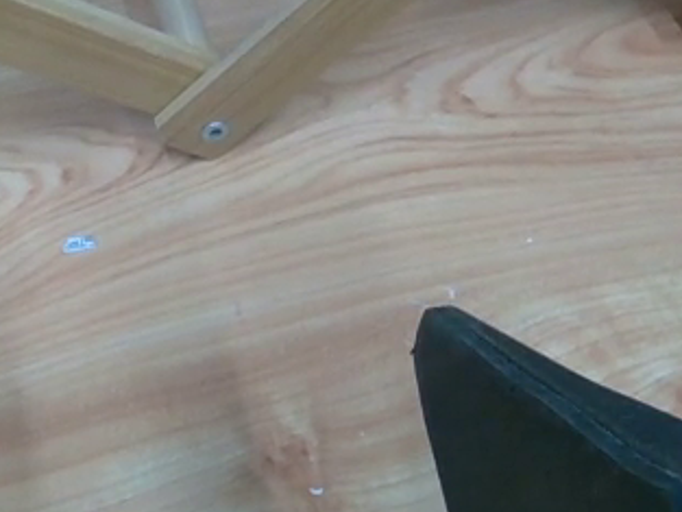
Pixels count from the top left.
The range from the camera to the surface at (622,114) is 27.0 cm.
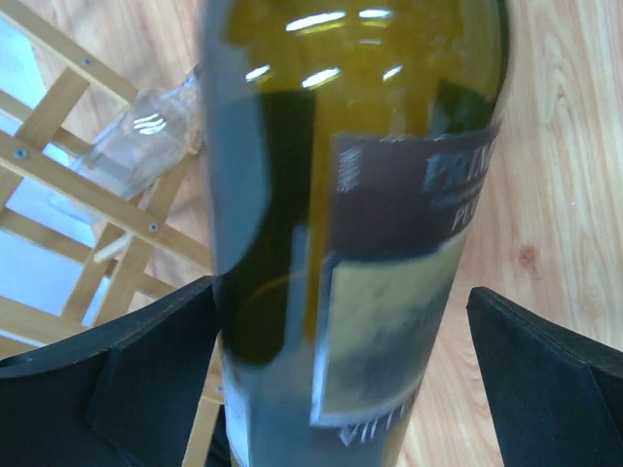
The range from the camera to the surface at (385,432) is 12.5 cm.
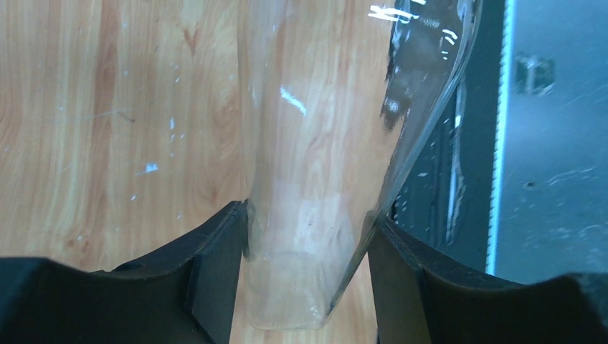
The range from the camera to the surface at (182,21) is 26.6 cm.
